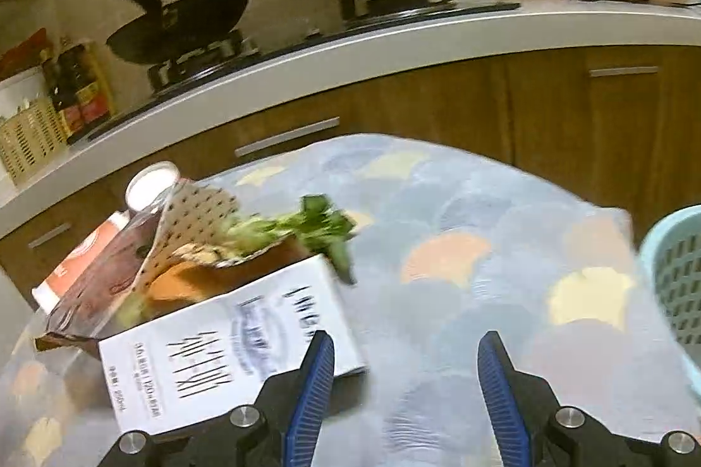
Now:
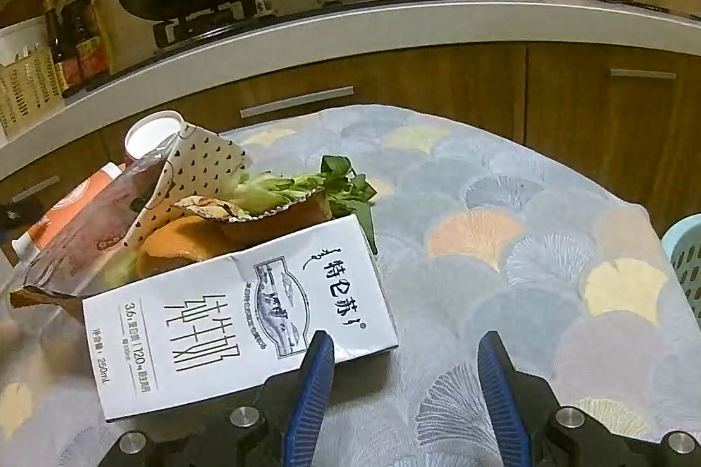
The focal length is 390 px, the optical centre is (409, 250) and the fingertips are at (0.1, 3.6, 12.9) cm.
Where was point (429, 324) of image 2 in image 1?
[399, 345]
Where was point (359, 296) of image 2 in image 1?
[328, 326]
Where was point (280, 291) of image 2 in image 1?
[261, 325]
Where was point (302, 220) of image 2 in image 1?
[279, 261]
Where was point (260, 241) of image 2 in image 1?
[245, 282]
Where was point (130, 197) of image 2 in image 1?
[135, 245]
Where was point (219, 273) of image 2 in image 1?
[210, 313]
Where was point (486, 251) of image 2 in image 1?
[457, 271]
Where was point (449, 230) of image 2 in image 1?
[423, 255]
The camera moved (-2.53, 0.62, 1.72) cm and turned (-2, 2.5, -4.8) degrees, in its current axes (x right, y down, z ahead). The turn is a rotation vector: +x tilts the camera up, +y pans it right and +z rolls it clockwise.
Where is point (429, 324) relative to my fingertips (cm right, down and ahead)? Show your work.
Match in image 1: (399, 345)
Lens distortion: small
With the camera's turn undone = (399, 345) rotated by (2, -2.5, 4.8) degrees = (375, 329)
Shift in x = 375 − 429 = -54 px
Pixels from centre = 375 − 409 = -34 px
Depth = (focal length × move right − pixels from centre × move ahead) / shift = (390 × (-2.53) − (-34) × 1.72) / (-54) = (-986.7 − (-58.48)) / (-54) = -928.22 / (-54) = 17.2 cm
Right of the camera = (x − centre x) × depth / focal length = (429 − 409) × 17.2 / 390 = 0.9 cm
Down from the camera = (y − centre y) × depth / focal length = (324 − 250) × 17.2 / 390 = 3.3 cm
Offset = (right, down, depth) − fingertips = (0.9, 3.3, 17.2) − (0.1, 3.6, 12.9) = (0.8, -0.3, 4.3) cm
Is that point where the fingertips would close? no
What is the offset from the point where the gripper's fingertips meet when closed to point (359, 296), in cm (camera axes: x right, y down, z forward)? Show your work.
Match in image 1: (328, 326)
Lens distortion: small
With the camera's turn undone = (328, 326) rotated by (2, -2.5, 4.8) degrees = (305, 305)
Shift in x = 305 − 359 = -54 px
Pixels from centre = 305 − 409 = -104 px
Depth = (focal length × move right − pixels from centre × move ahead) / shift = (390 × (-2.53) − (-104) × 1.72) / (-54) = (-986.7 − (-178.88)) / (-54) = -807.82 / (-54) = 15.0 cm
Right of the camera = (x − centre x) × depth / focal length = (359 − 409) × 15.0 / 390 = -1.9 cm
Down from the camera = (y − centre y) × depth / focal length = (296 − 250) × 15.0 / 390 = 1.8 cm
Offset = (right, down, depth) − fingertips = (-1.9, 1.8, 15.0) − (0.1, 3.6, 12.9) = (-2.0, -1.8, 2.1) cm
Is that point where the fingertips would close? no
